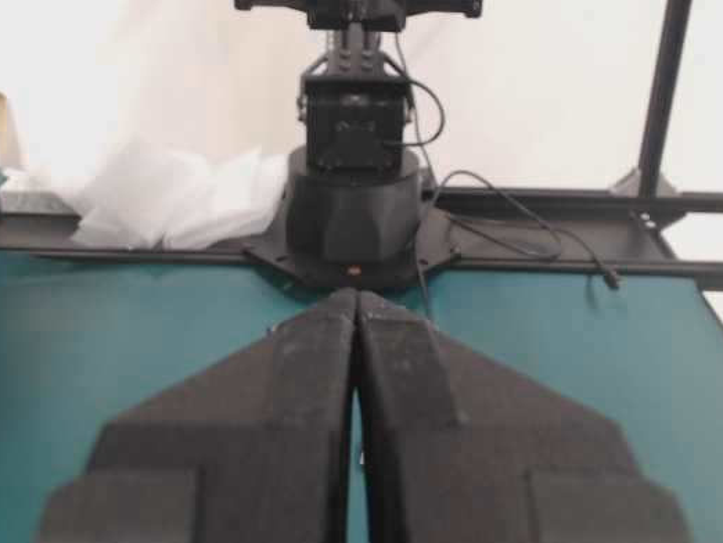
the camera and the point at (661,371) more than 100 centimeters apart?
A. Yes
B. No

B.

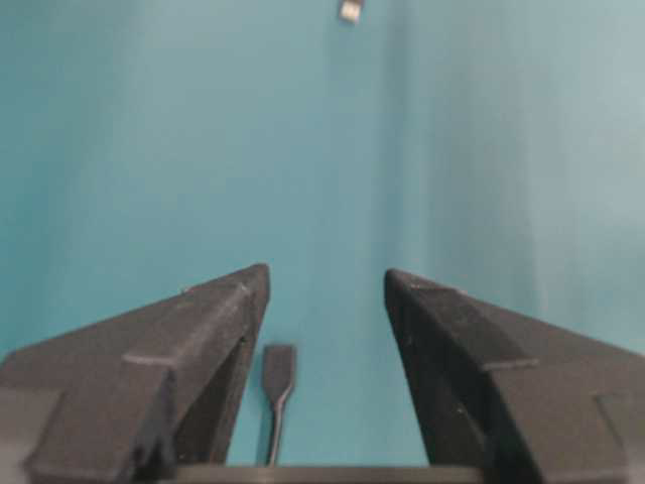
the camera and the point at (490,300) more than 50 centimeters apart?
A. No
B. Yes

A.

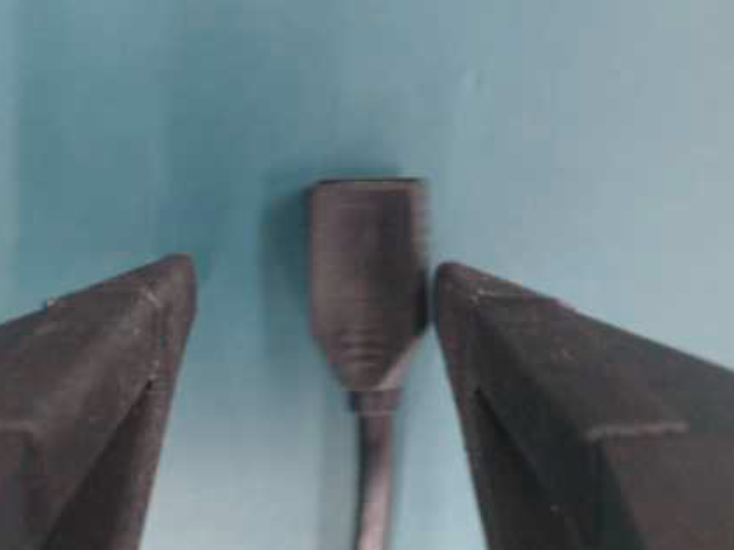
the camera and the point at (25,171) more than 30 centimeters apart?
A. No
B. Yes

A.

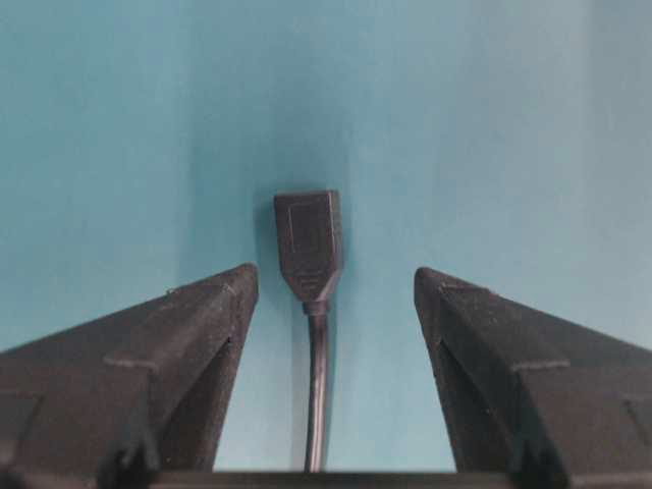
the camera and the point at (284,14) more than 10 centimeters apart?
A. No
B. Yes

B.

